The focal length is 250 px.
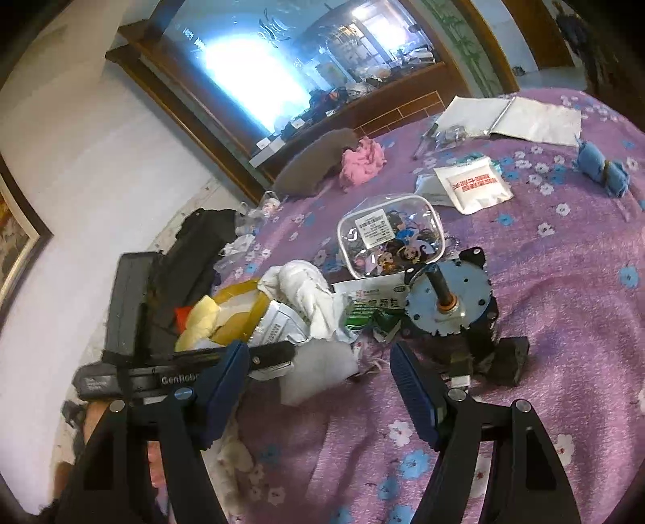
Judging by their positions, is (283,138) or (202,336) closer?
(202,336)

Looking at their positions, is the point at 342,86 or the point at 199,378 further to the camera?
the point at 342,86

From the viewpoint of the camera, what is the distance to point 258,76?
1.209m

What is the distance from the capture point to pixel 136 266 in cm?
13.7

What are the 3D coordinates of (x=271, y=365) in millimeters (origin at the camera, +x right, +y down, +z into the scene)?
(-37, 69, 185)

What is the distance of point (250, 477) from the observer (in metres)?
0.178

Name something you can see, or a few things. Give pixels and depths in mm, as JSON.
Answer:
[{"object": "motor", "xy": [444, 306], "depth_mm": 128}]

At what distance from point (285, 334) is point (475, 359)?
16.7 cm

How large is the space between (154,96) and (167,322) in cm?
150.6

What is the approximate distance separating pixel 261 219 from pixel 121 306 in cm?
117.5

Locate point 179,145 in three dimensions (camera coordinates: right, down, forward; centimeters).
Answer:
(-105.7, -101.2, 147.4)

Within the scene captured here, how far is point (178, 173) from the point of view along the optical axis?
1.468 meters

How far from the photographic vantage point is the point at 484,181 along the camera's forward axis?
21.9 centimetres

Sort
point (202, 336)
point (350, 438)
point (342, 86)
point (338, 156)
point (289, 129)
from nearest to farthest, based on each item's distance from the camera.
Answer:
point (350, 438), point (202, 336), point (338, 156), point (342, 86), point (289, 129)

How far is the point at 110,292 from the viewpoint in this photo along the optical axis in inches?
41.47

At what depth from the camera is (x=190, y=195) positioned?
5.010ft

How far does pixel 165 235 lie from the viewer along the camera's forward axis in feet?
4.463

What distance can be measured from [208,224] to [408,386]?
1.527 metres
